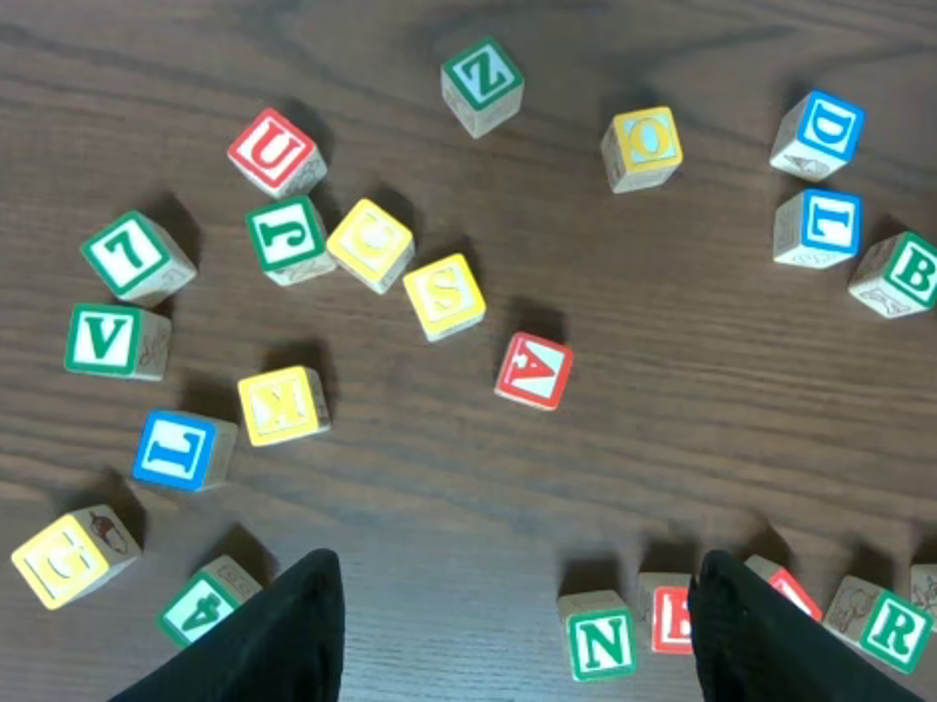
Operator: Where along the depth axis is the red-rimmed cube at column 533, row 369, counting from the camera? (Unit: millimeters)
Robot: 298 mm
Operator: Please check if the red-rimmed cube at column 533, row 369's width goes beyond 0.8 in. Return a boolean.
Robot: True
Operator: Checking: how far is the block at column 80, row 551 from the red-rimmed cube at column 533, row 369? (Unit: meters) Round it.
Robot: 0.21 m
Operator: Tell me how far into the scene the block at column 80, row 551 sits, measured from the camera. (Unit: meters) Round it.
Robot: 0.27 m
